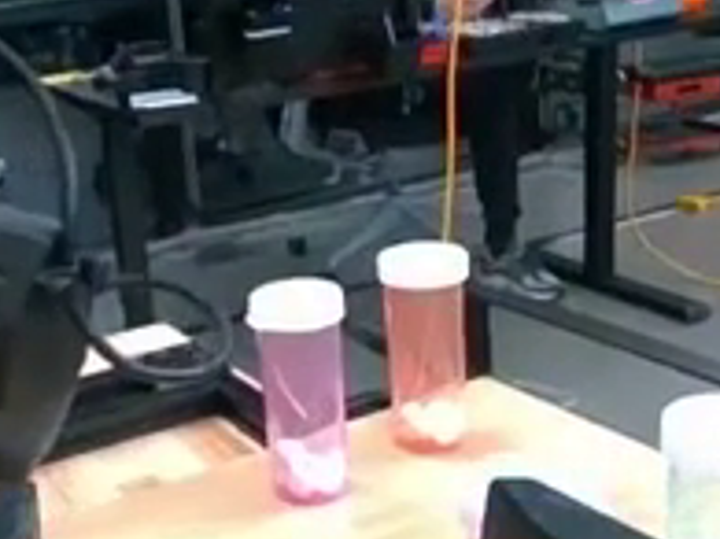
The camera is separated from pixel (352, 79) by 2.487 meters.
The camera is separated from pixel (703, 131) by 4.686 meters.
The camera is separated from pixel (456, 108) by 2.926 meters.
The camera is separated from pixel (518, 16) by 2.757 meters.
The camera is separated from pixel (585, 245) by 3.483 meters.
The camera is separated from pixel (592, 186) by 3.365 meters.
